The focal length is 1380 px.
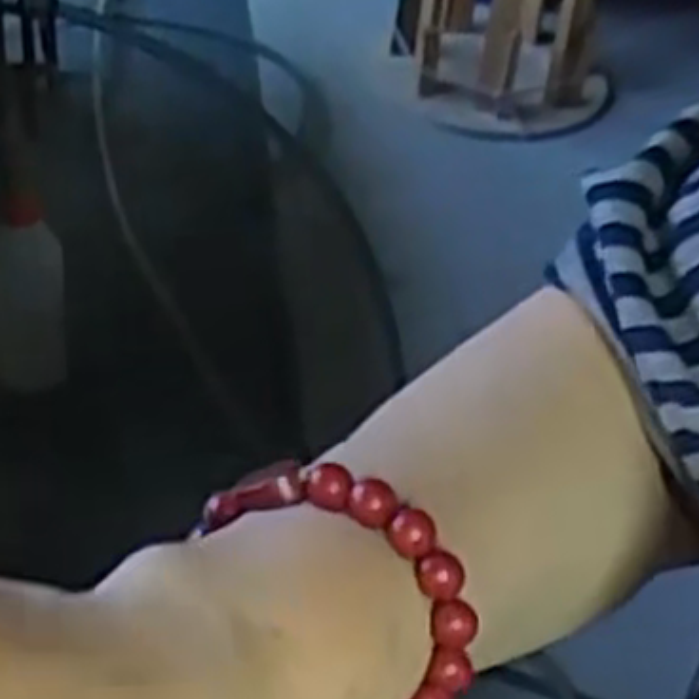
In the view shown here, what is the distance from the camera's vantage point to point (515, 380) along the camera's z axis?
1.170ft

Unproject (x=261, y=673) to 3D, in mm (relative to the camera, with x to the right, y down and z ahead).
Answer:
(-15, 56, 240)

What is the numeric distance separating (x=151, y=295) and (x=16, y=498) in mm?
292

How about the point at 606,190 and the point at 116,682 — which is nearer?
the point at 116,682

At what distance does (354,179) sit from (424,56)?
0.568 ft

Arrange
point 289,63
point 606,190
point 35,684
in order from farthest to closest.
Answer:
point 289,63 → point 606,190 → point 35,684

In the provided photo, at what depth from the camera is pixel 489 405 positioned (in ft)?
1.14

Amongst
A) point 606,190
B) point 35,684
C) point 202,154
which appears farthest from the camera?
point 202,154

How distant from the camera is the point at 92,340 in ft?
4.20

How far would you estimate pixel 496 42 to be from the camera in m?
1.56

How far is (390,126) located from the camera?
1.56 meters

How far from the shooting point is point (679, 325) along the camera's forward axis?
13.21 inches

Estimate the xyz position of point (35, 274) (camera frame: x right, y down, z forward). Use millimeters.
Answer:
(-266, -64, 1149)

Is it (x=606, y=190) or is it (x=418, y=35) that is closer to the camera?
(x=606, y=190)

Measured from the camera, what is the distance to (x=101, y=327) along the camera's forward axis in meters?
1.30

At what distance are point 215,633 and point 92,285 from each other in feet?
3.64

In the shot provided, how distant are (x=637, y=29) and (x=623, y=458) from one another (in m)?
1.39

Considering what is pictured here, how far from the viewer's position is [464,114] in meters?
1.58

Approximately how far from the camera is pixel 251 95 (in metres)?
1.57

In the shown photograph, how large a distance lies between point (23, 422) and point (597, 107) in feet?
2.62

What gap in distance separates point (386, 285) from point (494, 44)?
32.0 centimetres

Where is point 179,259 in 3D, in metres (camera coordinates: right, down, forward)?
(-0.173, -0.092, 1.392)
